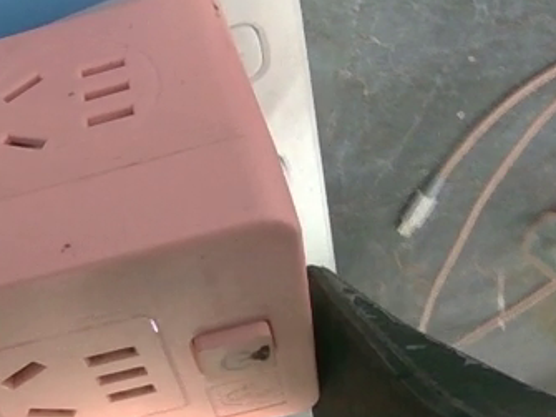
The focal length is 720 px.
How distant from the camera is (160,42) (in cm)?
12.3

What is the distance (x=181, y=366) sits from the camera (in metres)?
0.116

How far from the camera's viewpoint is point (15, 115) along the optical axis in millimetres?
115

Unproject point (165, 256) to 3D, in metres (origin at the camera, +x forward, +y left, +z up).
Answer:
(0.098, 0.016, -0.007)

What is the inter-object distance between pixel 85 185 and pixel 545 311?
424 millimetres

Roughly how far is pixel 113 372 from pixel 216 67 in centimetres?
5.2

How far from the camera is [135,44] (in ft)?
0.405

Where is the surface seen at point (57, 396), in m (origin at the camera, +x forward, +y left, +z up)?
(0.114, 0.036, -0.031)

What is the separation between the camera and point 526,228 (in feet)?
1.285

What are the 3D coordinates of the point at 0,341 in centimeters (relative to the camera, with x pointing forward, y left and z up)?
(10.1, 4.1, -2.0)

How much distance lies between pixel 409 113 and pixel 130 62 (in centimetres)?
17.3

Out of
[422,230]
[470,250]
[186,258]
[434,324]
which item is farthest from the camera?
[434,324]

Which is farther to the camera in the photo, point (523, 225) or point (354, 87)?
point (523, 225)

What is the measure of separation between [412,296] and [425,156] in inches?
3.78

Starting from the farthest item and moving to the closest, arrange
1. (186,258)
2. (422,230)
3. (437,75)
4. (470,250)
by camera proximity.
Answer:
(470,250) > (422,230) > (437,75) > (186,258)

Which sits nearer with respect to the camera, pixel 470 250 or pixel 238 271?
pixel 238 271

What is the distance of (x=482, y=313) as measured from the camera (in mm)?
432

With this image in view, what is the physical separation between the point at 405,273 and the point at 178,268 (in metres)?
0.264

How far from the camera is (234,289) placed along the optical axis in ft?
0.349

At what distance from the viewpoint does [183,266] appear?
0.100 meters

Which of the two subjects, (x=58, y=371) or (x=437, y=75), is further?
(x=437, y=75)

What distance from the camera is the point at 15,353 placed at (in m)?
0.103

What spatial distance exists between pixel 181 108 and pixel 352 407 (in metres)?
0.053
